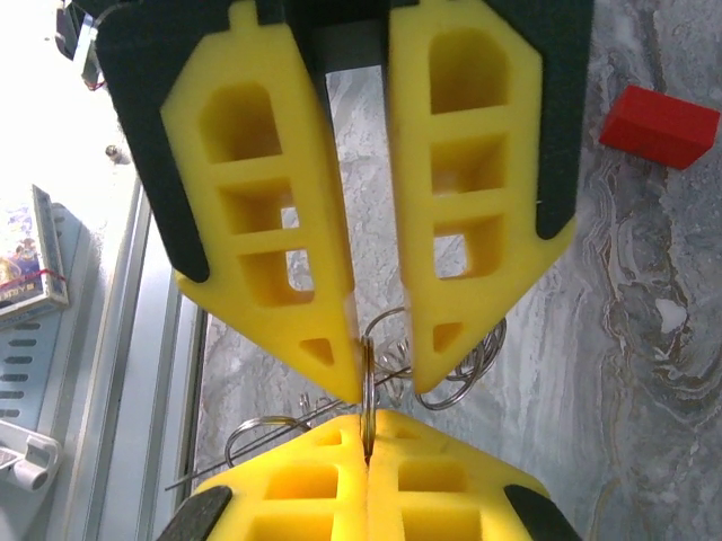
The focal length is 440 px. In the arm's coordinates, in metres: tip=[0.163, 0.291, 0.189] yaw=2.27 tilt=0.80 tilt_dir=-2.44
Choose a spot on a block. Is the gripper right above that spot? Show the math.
Block: at (668, 130)
Spot straight below the gripper: (367, 436)
Gap right in the picture ~ 0.198 m
Gap up in the picture ~ 0.180 m
Picture right, in the arm's axes = (cos(yaw), sin(yaw)) = (cos(2.27), sin(2.27)) = (-0.644, 0.765)
Picture up, in the arm's axes = (-sin(yaw), cos(yaw)) = (-0.765, -0.644)
Move = gap right * picture right + gap up * picture up = 0.198 * (-0.644, 0.765) + 0.180 * (-0.765, -0.644) = (-0.265, 0.036) m
Goal = tip + move = (0.163, 0.291) + (-0.265, 0.036) = (-0.102, 0.327) m
Distance to move = sqrt((-0.265)**2 + 0.036**2) = 0.267 m
Lined up (within 0.02 m)? 0.267 >= 0.02, so no
